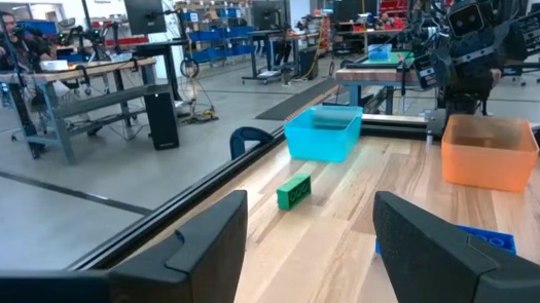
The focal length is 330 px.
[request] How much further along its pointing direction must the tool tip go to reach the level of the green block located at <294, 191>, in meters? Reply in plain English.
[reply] Looking down the gripper's axis, the fingertips are behind the green block located at <294, 191> by 0.350 m.
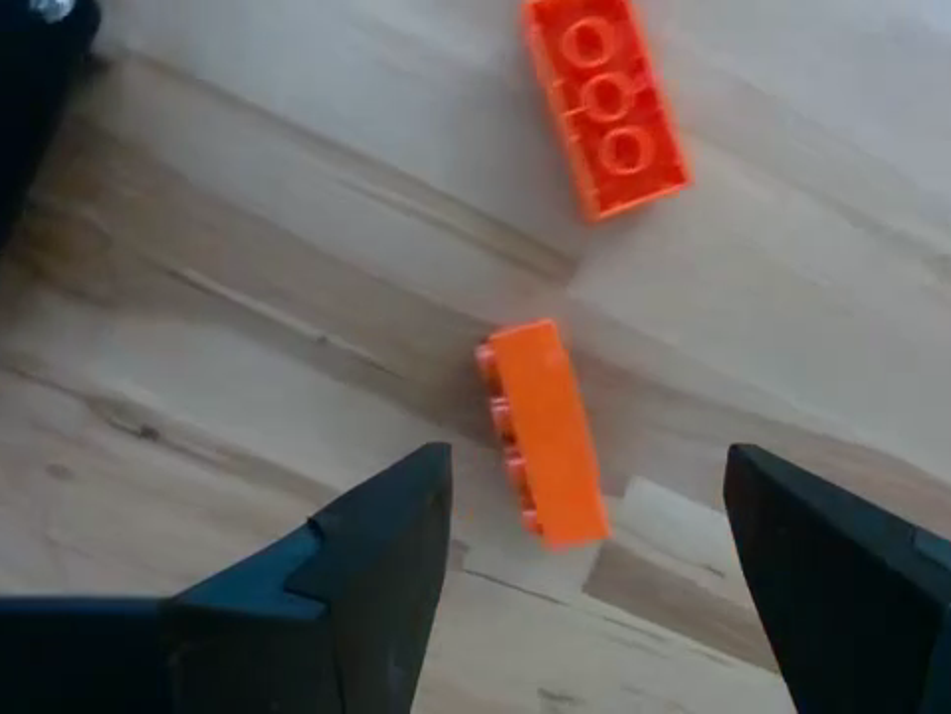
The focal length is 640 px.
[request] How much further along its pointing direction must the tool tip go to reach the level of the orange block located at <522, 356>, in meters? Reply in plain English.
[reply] Looking down the gripper's axis, the fingertips are behind the orange block located at <522, 356> by 0.068 m.
